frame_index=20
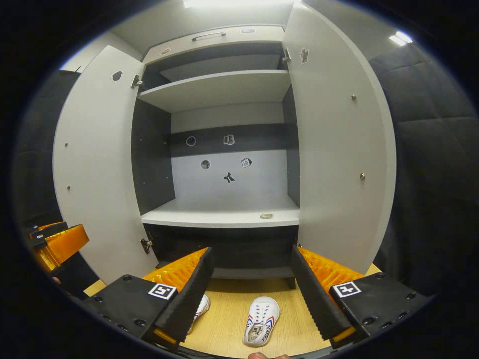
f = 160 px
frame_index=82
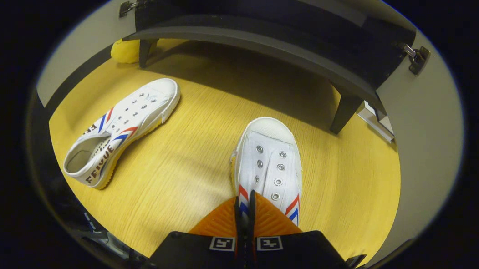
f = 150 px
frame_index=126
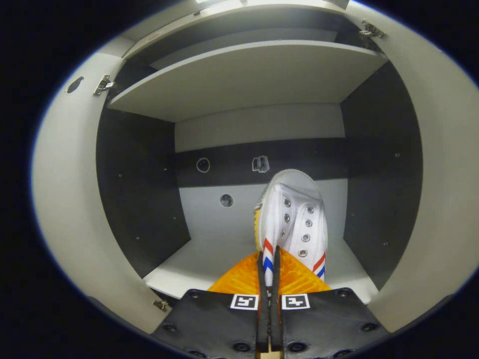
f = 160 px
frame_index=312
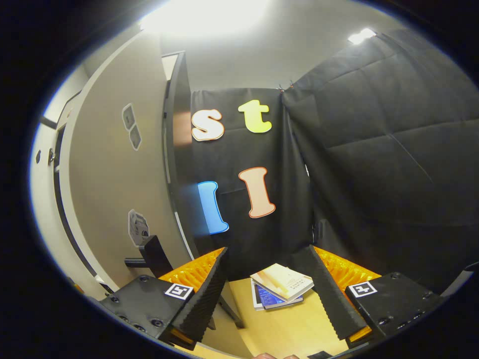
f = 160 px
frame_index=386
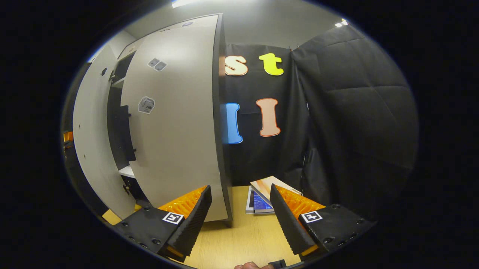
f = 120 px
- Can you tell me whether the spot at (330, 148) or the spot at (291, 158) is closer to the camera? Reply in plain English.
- I'd say the spot at (330, 148).
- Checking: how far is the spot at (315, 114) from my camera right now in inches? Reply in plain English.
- 27.5 in, roughly.
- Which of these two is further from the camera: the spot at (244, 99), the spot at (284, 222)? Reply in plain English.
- That would be the spot at (244, 99).
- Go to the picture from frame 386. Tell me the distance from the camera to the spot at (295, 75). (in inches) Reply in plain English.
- Around 31.4 in.
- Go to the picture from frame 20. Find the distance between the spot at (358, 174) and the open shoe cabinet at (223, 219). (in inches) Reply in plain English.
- Roughly 12.9 in.
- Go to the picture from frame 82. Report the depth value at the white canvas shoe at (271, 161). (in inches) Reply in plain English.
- About 6.0 in.
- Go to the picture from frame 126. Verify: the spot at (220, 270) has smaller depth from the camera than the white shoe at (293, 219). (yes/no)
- no
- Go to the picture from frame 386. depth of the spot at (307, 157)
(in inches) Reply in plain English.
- Roughly 32.3 in from the viewpoint.
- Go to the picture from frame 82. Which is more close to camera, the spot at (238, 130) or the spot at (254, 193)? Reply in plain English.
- The spot at (254, 193) is closest.
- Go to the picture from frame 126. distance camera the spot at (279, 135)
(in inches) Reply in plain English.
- Approximately 14.3 in.
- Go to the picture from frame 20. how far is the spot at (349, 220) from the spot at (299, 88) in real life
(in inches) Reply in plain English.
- 12.1 in
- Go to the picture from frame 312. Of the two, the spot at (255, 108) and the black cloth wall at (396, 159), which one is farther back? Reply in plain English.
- The spot at (255, 108) is the farther one.
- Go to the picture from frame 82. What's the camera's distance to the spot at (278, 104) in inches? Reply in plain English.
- Roughly 9.8 in.
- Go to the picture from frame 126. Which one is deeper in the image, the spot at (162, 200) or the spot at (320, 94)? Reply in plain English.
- The spot at (162, 200), it's more distant.
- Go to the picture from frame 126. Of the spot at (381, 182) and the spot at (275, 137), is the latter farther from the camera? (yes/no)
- yes
